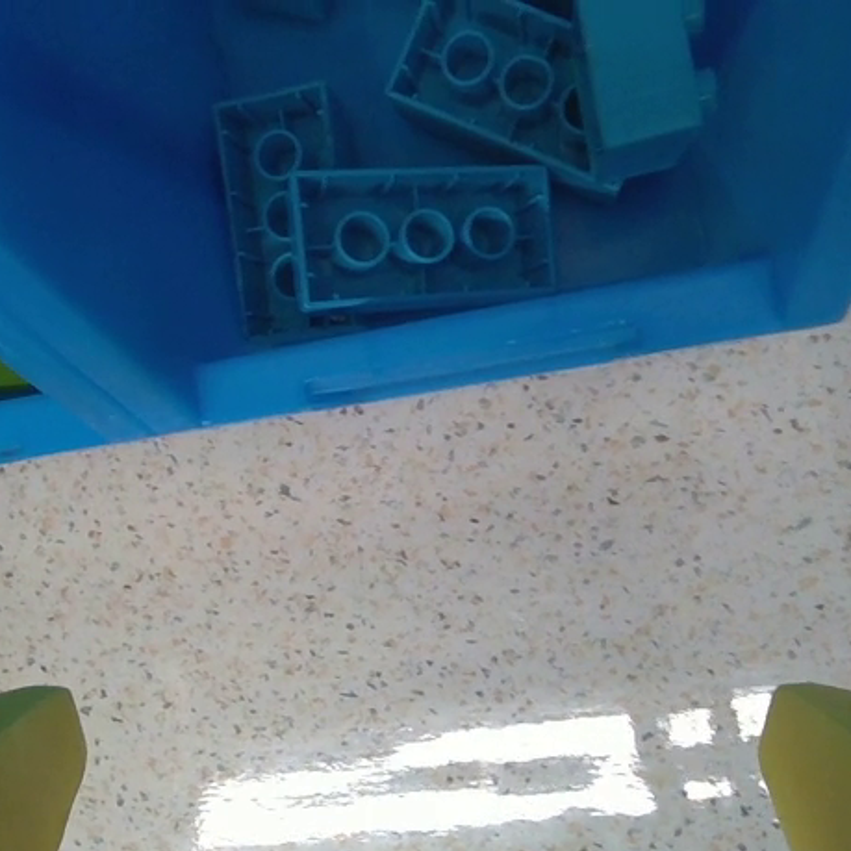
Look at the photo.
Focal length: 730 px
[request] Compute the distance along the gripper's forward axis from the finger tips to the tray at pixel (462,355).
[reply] 3.3 inches
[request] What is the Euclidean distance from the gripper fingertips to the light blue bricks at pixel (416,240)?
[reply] 4.8 inches
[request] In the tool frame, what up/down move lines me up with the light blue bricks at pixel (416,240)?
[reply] up 1.6 inches
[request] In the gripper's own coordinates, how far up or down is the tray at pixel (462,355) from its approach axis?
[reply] up 0.8 inches
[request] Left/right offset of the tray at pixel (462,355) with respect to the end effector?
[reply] right 0.4 inches
